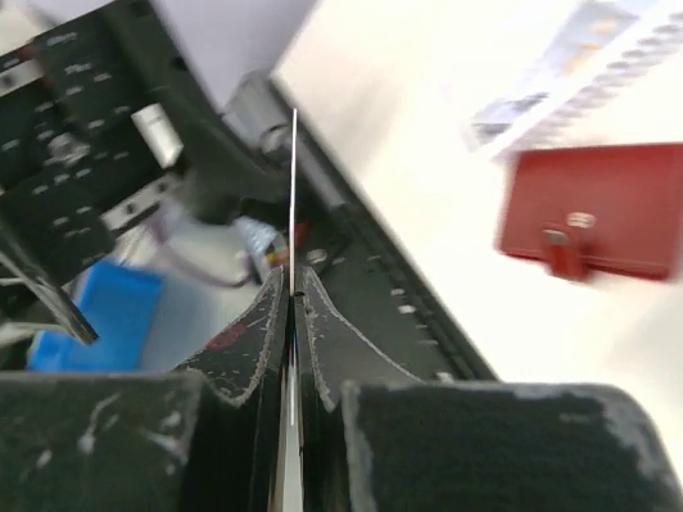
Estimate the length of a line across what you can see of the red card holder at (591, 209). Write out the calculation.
True size ≈ 7.7 cm
Edge pixels: (599, 146), (601, 270)
Apparent size = √((601 - 599)² + (270 - 146)²) = 124 px
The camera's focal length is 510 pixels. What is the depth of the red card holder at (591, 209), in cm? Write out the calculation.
Depth = focal length × true size / apparent size = 510 × 7.7 / 124 = 31.7 cm
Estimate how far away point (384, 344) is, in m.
0.406
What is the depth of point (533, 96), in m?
0.363
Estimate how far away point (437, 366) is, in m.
0.363
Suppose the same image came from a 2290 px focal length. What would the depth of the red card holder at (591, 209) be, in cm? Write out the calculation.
Depth = focal length × true size / apparent size = 2290 × 7.7 / 124 = 142.2 cm
